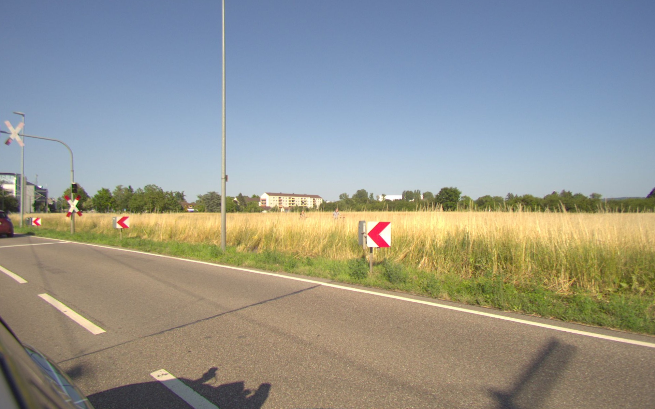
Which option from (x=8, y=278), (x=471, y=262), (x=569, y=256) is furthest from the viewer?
(x=8, y=278)

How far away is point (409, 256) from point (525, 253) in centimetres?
232

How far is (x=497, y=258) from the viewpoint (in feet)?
20.4

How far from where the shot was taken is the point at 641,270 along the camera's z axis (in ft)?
17.0

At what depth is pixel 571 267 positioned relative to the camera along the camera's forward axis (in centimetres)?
557

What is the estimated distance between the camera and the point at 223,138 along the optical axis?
10496 mm

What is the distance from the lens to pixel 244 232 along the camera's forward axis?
12261mm

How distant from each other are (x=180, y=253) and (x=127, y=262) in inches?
62.7

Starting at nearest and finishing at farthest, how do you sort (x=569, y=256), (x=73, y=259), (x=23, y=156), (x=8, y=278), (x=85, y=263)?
(x=569, y=256)
(x=8, y=278)
(x=85, y=263)
(x=73, y=259)
(x=23, y=156)

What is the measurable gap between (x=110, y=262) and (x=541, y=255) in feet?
34.2

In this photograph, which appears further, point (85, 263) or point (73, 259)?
point (73, 259)

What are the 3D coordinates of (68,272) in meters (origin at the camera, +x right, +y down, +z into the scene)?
(-6.03, 1.60, 8.08)

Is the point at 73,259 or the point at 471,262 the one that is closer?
the point at 471,262

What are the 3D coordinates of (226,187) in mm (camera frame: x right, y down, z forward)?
(-2985, -476, 10528)

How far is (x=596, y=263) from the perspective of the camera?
520 centimetres

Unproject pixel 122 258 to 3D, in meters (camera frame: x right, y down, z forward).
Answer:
(-6.03, 1.63, 10.26)

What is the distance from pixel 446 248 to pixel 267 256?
4.99 meters

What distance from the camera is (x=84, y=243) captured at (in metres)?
15.4

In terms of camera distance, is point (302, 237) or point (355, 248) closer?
point (355, 248)

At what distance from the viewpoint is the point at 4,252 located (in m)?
12.3

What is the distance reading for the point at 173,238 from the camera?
1444 cm

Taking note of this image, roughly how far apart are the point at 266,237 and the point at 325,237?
2.14 metres

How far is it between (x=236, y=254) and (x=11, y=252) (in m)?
8.74
